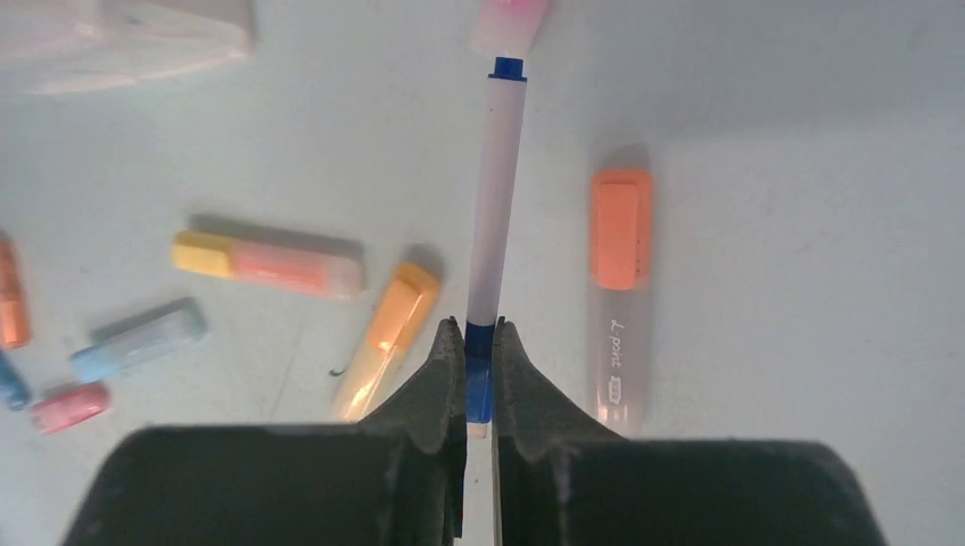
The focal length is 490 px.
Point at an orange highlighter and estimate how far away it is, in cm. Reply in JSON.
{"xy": [621, 215], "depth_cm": 18.4}
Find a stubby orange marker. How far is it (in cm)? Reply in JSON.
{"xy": [15, 323], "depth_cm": 35.9}
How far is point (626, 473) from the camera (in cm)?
3.2
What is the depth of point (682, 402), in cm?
21.3
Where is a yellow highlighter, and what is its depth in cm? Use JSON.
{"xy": [410, 295], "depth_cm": 22.5}
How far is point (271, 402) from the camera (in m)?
0.30
